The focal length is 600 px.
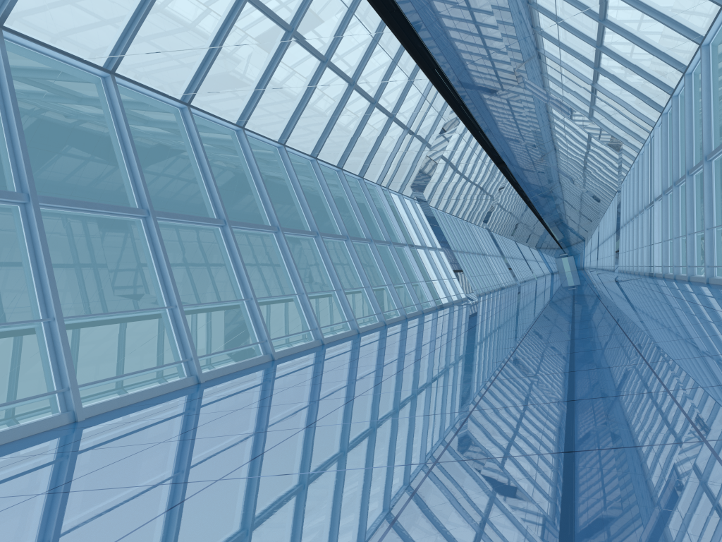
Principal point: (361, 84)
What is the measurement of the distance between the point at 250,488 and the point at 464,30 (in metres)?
5.94

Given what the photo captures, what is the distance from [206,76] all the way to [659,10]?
717cm

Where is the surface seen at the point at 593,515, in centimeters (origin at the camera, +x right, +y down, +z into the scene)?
(65, 121, 168)

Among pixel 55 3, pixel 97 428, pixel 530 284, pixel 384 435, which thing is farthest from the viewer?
pixel 530 284

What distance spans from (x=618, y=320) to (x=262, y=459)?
5308 mm

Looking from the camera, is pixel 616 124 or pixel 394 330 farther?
pixel 616 124

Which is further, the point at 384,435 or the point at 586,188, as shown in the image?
the point at 586,188

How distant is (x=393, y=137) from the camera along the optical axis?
1326 centimetres

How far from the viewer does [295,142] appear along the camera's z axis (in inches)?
558

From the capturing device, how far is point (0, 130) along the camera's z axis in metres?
48.8

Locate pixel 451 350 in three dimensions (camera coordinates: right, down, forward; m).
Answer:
(0.99, 2.90, 6.53)

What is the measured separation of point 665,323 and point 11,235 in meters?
50.6

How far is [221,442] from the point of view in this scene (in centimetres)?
353

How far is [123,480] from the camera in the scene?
9.68ft

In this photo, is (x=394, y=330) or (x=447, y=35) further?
(x=394, y=330)

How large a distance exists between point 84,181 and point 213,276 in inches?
618

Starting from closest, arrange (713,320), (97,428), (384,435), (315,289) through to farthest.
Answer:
(384,435), (97,428), (713,320), (315,289)

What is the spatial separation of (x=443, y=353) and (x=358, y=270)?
9.11m

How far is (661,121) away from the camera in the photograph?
17.6 metres

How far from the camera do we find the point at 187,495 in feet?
8.28

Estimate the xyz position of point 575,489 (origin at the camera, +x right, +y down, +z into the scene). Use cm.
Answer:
(68, 128, 189)

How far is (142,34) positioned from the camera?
24.6 feet

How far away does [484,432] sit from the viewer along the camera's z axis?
2773mm
